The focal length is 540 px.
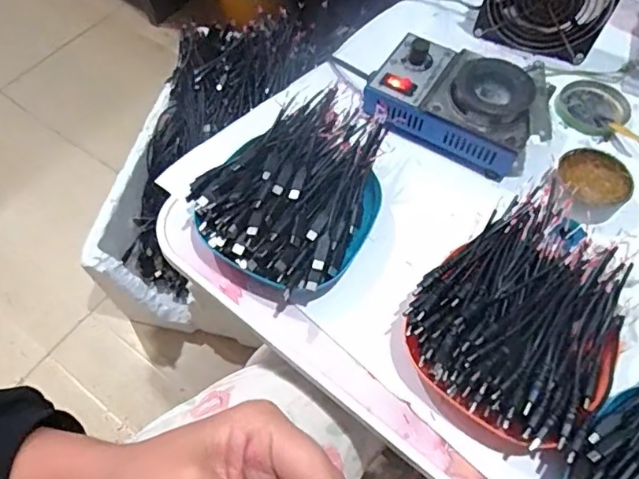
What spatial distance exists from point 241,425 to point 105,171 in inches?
38.66

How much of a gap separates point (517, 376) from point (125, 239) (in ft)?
2.142

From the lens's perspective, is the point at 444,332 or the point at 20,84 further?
the point at 20,84

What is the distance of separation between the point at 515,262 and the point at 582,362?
8.1 centimetres

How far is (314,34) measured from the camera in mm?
875

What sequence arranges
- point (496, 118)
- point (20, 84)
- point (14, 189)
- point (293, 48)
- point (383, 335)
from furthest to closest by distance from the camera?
point (20, 84) > point (14, 189) > point (293, 48) > point (496, 118) > point (383, 335)

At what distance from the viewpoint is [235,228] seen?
0.398 metres

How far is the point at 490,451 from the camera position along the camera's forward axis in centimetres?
37.9

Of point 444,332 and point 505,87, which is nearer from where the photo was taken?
point 444,332

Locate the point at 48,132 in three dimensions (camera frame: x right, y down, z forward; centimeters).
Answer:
(-60.5, -23.8, 117.5)

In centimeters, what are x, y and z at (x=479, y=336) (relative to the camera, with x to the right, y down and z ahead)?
(10.6, 6.5, 36.1)

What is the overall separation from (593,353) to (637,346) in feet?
0.210

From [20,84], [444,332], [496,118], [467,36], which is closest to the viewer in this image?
[444,332]

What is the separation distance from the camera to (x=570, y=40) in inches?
22.13

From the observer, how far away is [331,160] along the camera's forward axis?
0.444m

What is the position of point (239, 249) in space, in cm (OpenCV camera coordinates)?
(-6.1, 0.7, 40.1)

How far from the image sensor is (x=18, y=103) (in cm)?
120.1

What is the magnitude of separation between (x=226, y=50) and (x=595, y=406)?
752 mm

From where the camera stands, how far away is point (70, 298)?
965mm

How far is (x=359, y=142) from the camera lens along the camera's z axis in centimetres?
45.5

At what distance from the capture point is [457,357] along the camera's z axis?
0.367 metres

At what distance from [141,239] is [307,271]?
0.551 meters

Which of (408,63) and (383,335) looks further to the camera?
(408,63)
